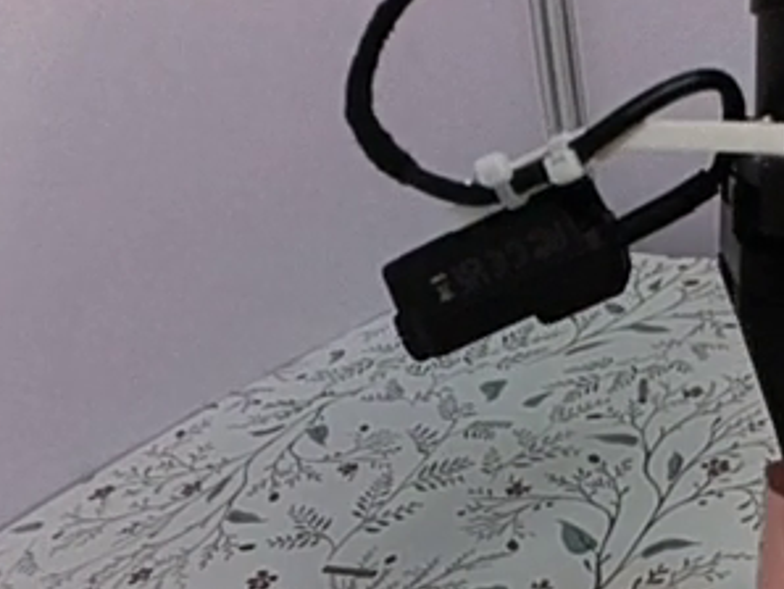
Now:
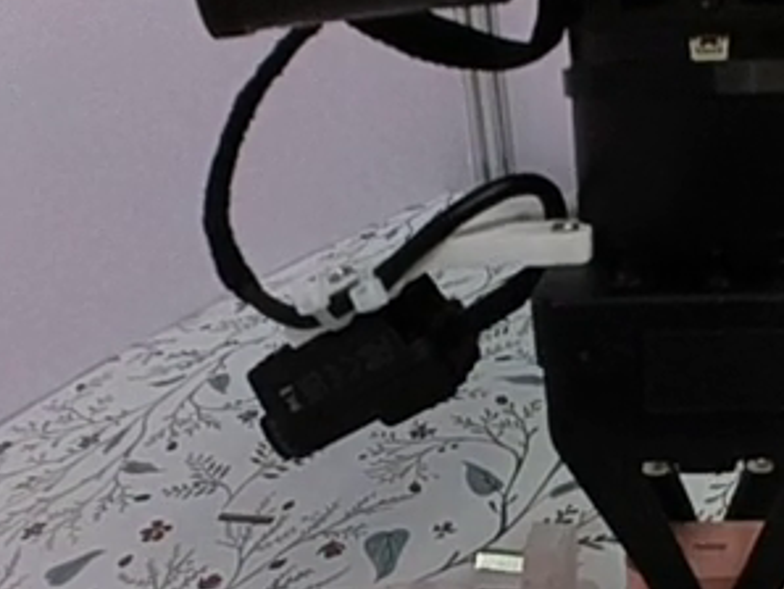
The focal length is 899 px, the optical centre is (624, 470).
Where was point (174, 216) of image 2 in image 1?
[271, 269]
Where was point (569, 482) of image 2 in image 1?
[662, 541]
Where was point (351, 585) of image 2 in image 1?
out of view
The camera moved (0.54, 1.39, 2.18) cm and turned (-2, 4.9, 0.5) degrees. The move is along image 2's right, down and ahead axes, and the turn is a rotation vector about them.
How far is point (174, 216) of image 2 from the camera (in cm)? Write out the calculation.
Same point in image 1: (271, 269)
Lens distortion: too large to triangulate
Depth ≈ 58.7 cm
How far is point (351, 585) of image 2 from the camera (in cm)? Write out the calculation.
Same point in image 1: out of view, so can't triangulate
Depth ≈ 34.8 cm
